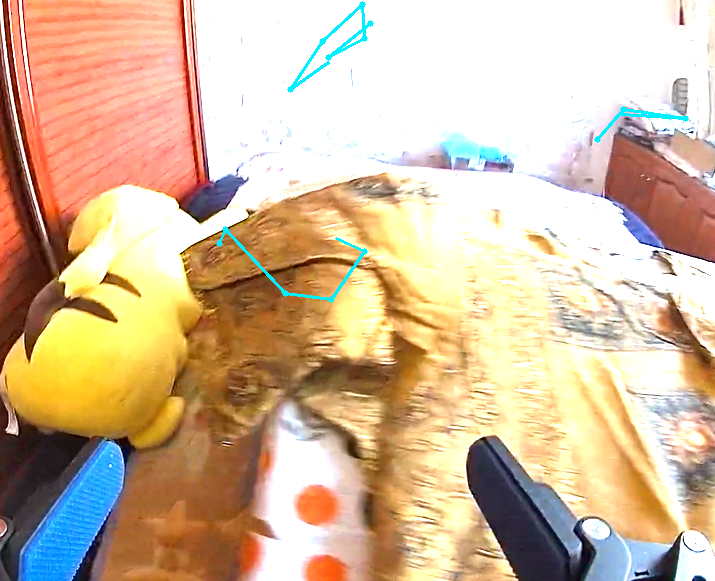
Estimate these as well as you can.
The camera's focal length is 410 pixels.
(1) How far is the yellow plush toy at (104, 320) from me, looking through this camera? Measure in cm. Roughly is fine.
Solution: 37 centimeters
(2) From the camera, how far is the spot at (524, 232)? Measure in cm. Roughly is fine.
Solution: 37 centimeters
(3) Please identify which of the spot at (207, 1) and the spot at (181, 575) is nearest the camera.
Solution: The spot at (181, 575)
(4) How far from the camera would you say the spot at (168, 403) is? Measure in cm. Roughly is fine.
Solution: 45 centimeters
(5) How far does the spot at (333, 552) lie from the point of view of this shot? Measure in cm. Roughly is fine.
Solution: 14 centimeters
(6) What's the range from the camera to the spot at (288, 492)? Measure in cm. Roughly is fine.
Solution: 16 centimeters
